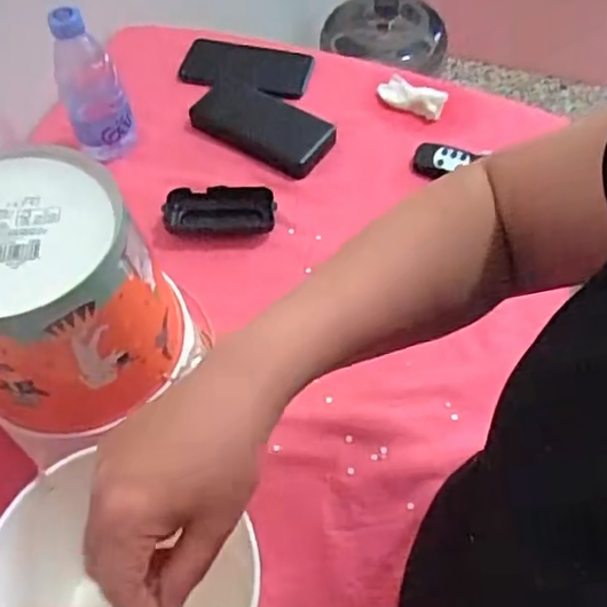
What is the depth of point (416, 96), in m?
0.778
